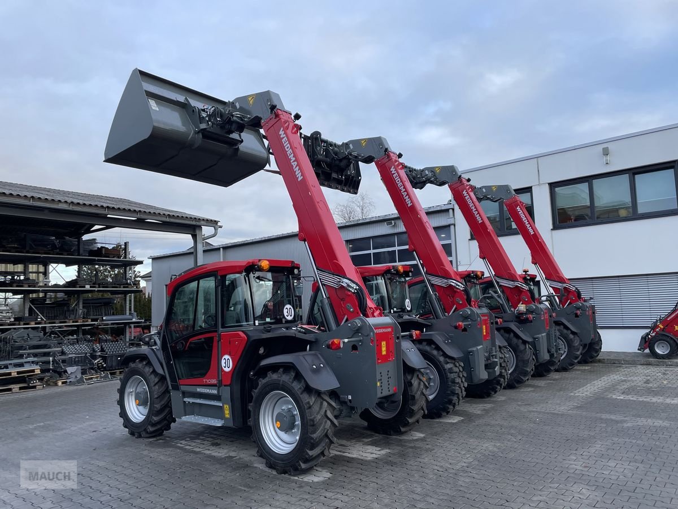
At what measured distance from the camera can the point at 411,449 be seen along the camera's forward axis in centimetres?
605

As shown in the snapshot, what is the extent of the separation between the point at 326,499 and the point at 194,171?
4923 mm

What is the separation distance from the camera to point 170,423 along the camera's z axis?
23.2 feet

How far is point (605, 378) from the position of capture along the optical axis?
435 inches

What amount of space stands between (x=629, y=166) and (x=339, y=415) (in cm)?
1338

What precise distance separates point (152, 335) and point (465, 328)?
482cm

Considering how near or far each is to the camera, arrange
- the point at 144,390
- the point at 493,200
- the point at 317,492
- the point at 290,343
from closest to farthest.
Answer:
the point at 317,492
the point at 290,343
the point at 144,390
the point at 493,200

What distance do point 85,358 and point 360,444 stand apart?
10.5 meters

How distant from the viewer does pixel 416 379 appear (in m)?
6.28

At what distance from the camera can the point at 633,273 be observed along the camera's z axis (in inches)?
570

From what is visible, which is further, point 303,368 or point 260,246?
point 260,246

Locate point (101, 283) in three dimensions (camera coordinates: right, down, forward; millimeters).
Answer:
(-7707, 928, 16359)

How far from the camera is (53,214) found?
41.9 feet

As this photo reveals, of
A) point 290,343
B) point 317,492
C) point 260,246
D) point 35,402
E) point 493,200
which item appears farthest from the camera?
point 260,246

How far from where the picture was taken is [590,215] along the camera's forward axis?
15438 millimetres

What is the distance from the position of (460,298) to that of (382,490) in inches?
182

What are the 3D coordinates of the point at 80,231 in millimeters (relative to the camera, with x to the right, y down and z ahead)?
(-8750, -775, 17031)

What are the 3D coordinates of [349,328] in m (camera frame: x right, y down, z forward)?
(0.11, 0.77, 5.25)

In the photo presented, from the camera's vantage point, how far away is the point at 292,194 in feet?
20.0

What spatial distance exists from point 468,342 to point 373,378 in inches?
130

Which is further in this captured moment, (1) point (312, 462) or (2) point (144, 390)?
(2) point (144, 390)

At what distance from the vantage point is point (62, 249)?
16422mm

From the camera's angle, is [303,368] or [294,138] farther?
[294,138]
